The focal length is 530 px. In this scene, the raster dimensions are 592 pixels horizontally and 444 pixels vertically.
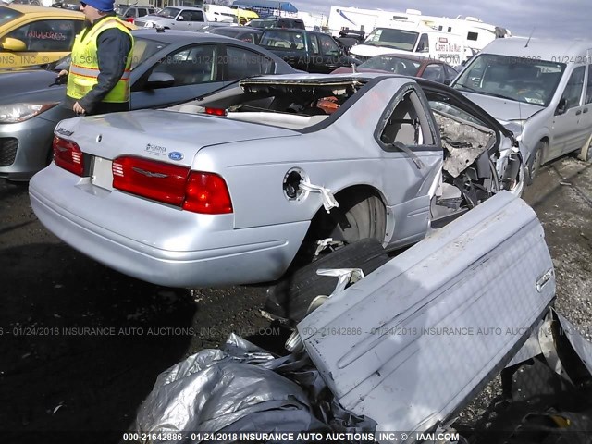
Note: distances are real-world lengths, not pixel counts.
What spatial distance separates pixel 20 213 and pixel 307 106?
251 centimetres

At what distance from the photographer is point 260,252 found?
8.49 feet

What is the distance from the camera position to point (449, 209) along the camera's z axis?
4.32 m

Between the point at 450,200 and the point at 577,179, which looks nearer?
the point at 450,200

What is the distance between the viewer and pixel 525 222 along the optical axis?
7.95 feet

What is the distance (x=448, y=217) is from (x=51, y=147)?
337 cm

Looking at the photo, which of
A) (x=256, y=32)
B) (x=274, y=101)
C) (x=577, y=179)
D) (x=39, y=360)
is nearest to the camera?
(x=39, y=360)

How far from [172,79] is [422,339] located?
383cm

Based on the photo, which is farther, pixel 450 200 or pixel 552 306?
pixel 450 200

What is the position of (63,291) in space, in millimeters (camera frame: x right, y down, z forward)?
(-1426, 428, 3260)

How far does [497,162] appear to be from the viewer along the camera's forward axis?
4891mm

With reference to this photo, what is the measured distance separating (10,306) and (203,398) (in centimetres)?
185

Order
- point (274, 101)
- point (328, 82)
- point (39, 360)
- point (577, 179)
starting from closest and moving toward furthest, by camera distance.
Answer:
point (39, 360) → point (328, 82) → point (274, 101) → point (577, 179)

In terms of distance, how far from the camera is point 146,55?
5.16 m

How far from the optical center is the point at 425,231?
3.73m

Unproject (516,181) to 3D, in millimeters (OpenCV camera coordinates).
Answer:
(2229, -407, 5375)

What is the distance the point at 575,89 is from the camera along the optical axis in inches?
297

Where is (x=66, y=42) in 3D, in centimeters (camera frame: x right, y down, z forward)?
(-309, -242, 716)

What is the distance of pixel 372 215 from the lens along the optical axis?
130 inches

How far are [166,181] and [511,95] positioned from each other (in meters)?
6.02

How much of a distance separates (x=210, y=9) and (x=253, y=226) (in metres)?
32.4

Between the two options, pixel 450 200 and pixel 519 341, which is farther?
pixel 450 200

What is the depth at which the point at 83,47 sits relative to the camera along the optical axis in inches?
160
